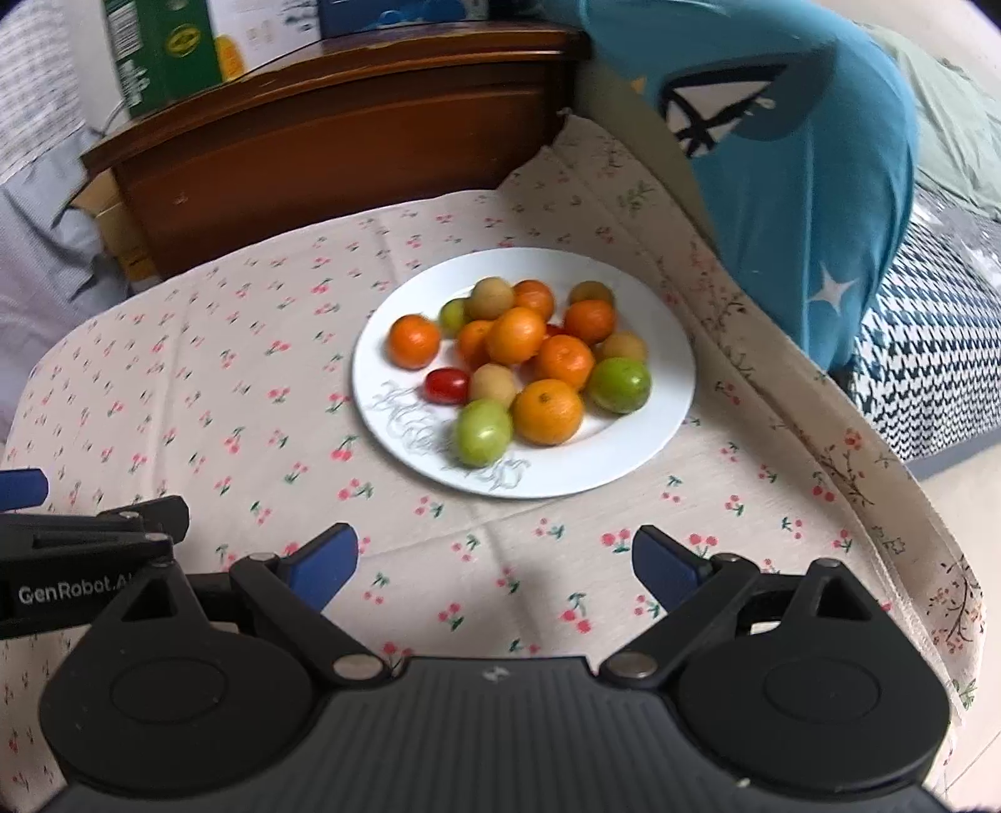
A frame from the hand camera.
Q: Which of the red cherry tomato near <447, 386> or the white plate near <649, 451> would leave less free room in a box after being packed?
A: the white plate
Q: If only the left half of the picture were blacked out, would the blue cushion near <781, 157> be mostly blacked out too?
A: no
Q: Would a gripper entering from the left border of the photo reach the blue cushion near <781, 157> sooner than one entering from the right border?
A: no
